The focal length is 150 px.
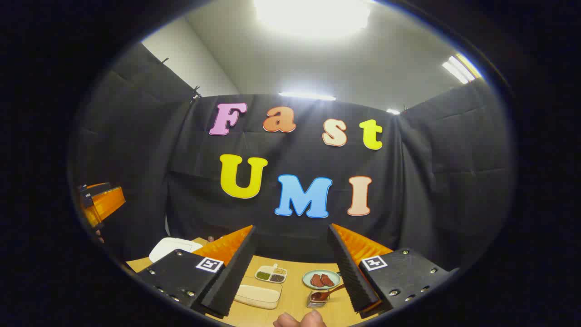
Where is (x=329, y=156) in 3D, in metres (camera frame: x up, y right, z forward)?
(0.079, 0.239, 0.916)

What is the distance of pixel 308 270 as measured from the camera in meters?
0.637

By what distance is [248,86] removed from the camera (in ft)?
7.069

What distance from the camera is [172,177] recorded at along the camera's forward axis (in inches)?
31.23

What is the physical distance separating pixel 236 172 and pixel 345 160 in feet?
2.306

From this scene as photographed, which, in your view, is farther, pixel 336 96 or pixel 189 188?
pixel 336 96

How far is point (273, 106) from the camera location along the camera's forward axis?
970 mm

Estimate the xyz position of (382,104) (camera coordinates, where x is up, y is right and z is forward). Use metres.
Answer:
(1.265, 1.614, 1.988)

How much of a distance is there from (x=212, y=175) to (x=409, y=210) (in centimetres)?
130.4

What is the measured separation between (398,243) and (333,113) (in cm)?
115.3

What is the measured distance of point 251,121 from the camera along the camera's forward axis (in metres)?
0.934

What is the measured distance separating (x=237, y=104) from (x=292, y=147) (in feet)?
1.850

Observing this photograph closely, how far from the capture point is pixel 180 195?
2.614ft

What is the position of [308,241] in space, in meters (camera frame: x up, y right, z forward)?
(-0.533, 0.103, 0.806)

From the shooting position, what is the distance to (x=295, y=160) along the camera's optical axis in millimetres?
901

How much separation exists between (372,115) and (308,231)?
3.694 ft

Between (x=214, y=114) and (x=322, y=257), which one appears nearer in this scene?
(x=322, y=257)

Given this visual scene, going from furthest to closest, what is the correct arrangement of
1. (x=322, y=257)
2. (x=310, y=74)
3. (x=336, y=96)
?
(x=336, y=96) → (x=310, y=74) → (x=322, y=257)

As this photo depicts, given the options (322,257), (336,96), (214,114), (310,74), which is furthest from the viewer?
(336,96)

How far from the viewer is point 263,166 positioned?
0.877 meters

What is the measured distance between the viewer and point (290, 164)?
895 millimetres

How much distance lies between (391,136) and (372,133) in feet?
0.642
